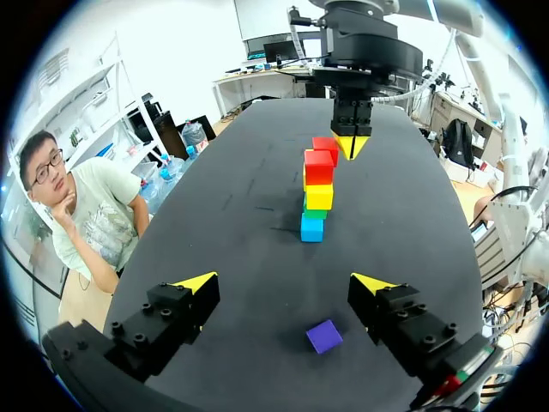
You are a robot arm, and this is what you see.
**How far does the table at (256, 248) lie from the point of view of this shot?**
26.5 centimetres

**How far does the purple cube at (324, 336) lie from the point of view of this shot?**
15.4 centimetres

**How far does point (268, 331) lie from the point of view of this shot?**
18.6 centimetres

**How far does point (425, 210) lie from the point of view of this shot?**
26.0 centimetres

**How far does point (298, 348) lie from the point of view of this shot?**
16.8 centimetres

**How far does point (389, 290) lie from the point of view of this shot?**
6.9 centimetres

